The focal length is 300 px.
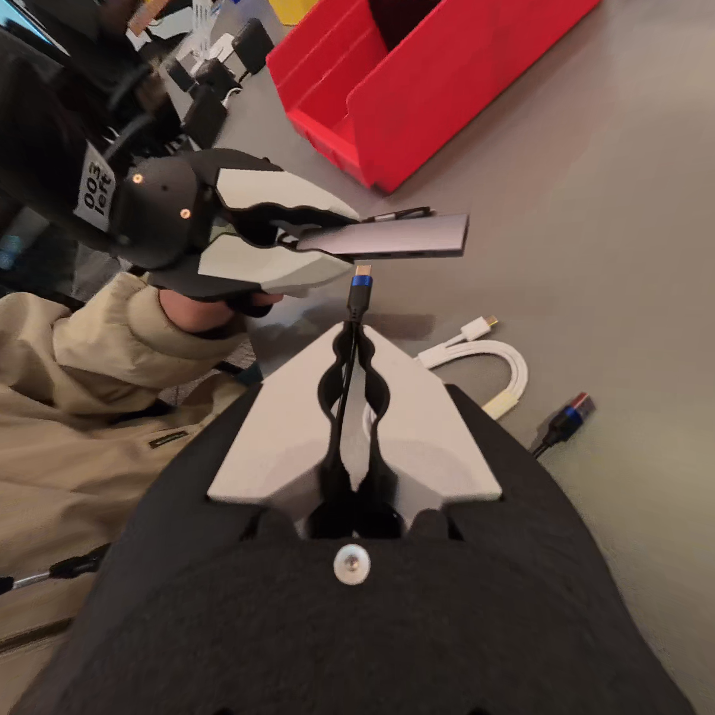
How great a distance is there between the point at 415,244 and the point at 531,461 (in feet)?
0.386

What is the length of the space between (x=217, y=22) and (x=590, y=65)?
1.437 m

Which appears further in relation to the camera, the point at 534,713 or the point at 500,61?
the point at 500,61

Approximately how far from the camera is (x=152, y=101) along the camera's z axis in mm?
1547

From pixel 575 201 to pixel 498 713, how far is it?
0.288m

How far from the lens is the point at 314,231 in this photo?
7.53 inches

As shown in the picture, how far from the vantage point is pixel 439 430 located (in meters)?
0.079

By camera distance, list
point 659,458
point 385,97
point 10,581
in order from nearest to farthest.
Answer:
point 659,458
point 10,581
point 385,97

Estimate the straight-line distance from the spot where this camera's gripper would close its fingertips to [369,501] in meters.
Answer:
0.132

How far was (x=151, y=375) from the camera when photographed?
0.303 m

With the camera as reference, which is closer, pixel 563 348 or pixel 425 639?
pixel 425 639

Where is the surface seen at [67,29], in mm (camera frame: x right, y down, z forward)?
(-1377, -1557, 1423)

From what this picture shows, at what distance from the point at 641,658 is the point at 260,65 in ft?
3.265

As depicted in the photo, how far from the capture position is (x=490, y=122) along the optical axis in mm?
294

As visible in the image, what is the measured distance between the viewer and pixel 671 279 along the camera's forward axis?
18.0 cm

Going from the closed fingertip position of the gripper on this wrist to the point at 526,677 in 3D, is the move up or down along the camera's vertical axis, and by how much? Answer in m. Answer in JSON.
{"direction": "down", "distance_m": 0.056}

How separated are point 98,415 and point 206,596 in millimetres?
397

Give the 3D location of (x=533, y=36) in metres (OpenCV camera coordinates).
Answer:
(0.159, -0.290, 0.271)

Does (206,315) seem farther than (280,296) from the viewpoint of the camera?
Yes

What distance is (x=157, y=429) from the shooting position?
33.3cm

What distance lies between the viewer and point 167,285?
0.181 m

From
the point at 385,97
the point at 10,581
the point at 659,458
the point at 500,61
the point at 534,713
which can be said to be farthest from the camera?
the point at 500,61

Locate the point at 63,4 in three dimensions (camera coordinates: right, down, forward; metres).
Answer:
(-1.331, -1.597, 1.356)

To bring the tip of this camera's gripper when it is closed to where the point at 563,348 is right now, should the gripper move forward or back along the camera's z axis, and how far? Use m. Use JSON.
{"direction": "forward", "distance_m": 0.041}

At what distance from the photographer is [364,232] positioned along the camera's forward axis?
0.172 meters

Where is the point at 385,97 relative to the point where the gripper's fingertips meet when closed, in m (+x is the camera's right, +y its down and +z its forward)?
(0.024, -0.196, 0.091)

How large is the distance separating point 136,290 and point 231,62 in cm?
92.8
